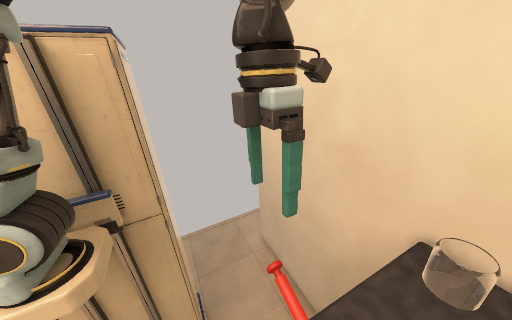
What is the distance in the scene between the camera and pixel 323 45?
672 millimetres

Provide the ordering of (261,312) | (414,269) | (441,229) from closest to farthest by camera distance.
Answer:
1. (414,269)
2. (441,229)
3. (261,312)

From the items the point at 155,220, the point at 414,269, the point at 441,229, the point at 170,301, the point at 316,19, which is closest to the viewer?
the point at 414,269

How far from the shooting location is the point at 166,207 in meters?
0.646

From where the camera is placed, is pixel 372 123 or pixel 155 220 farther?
pixel 155 220

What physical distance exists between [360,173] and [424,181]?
182 mm

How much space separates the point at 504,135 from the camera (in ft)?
1.175

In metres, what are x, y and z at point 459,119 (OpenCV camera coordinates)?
(0.434, -0.086, 0.408)

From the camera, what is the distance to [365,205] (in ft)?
2.201

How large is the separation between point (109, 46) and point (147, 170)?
317 millimetres

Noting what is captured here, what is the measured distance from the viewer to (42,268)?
362 millimetres

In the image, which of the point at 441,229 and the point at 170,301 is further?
the point at 170,301

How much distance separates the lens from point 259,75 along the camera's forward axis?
189 millimetres

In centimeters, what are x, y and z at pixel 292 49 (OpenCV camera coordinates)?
(3.5, -10.5, 18.1)

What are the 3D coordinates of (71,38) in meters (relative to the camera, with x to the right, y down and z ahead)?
(-0.392, -0.258, 0.406)

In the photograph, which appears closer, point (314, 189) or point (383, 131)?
point (383, 131)

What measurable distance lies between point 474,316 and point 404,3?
669 mm

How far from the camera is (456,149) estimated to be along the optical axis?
423 mm

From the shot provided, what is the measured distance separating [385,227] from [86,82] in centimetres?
92.0

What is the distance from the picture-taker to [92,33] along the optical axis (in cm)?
42.1

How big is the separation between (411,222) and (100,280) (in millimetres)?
780

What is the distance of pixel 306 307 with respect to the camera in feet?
3.904

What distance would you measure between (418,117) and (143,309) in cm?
109.0
